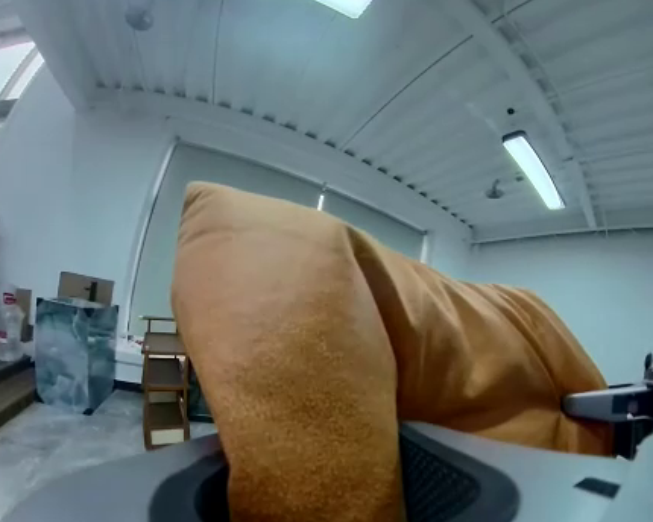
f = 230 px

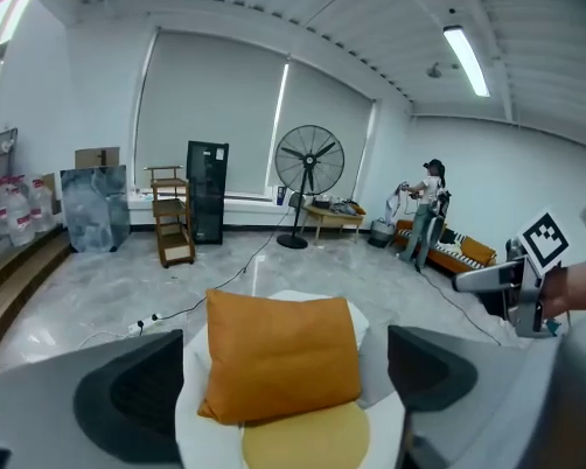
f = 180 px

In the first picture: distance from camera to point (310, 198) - 9.0 feet
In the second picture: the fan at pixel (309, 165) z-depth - 6.2 feet
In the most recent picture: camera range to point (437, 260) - 7.3 feet
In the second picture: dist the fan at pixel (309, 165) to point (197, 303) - 5.6 feet
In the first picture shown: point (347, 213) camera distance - 9.6 feet
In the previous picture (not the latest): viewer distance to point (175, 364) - 4.8 feet
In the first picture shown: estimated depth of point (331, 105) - 6.6 feet
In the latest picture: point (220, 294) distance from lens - 1.6 feet
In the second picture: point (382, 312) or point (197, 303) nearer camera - point (197, 303)
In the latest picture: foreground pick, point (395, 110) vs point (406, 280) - point (406, 280)
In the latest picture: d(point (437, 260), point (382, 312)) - 5.9 feet
